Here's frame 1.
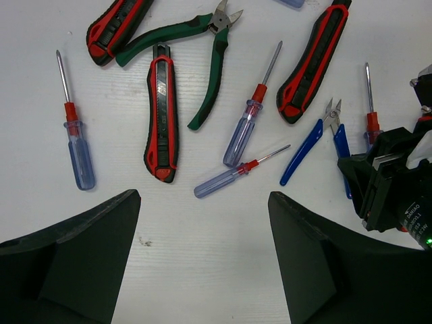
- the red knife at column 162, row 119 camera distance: 0.30 m
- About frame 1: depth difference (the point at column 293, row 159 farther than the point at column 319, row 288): 0.24 m
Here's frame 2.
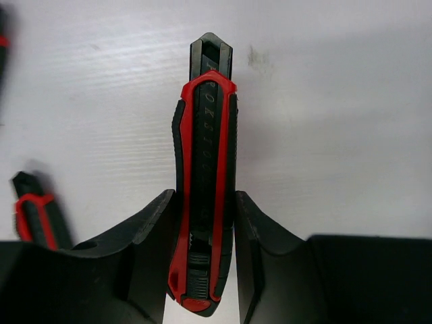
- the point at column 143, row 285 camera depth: 0.08 m
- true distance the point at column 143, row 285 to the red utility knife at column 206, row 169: 0.06 m
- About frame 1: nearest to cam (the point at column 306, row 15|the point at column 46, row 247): the point at column 46, row 247
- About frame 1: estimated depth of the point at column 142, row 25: 0.31 m
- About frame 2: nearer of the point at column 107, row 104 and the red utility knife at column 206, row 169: the red utility knife at column 206, row 169
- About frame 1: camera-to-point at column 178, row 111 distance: 0.32 m
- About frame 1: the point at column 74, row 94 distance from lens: 0.31 m
